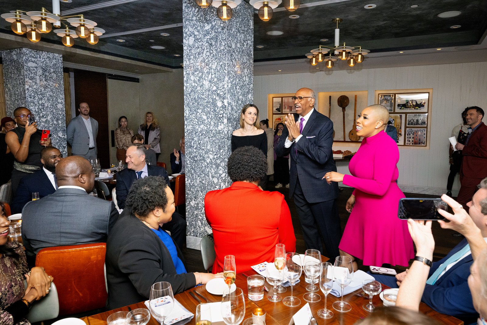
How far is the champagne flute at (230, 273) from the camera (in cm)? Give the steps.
Endpoints: (229, 254), (229, 287)
Physical span ~ 16.1 cm
Span in pixels = 287 - 254 = 33 px
Focal length ~ 330 px
Depth = focal length * physical span / span in pixels = 330 * 16.1 / 33 = 161.0 cm
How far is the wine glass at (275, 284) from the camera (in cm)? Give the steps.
Endpoints: (274, 271), (276, 302)
Physical span ~ 15.1 cm
Span in pixels = sqrt((276 - 274)**2 + (302 - 271)**2) = 31 px
Depth = focal length * physical span / span in pixels = 330 * 15.1 / 31 = 160.7 cm
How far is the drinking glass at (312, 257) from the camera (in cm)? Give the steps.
Endpoints: (310, 248), (310, 283)
Physical span ~ 16.8 cm
Span in pixels = 283 - 248 = 35 px
Depth = focal length * physical span / span in pixels = 330 * 16.8 / 35 = 158.4 cm
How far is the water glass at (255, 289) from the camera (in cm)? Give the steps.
Endpoints: (255, 274), (255, 301)
Physical span ~ 12.7 cm
Span in pixels = 301 - 274 = 27 px
Depth = focal length * physical span / span in pixels = 330 * 12.7 / 27 = 155.2 cm
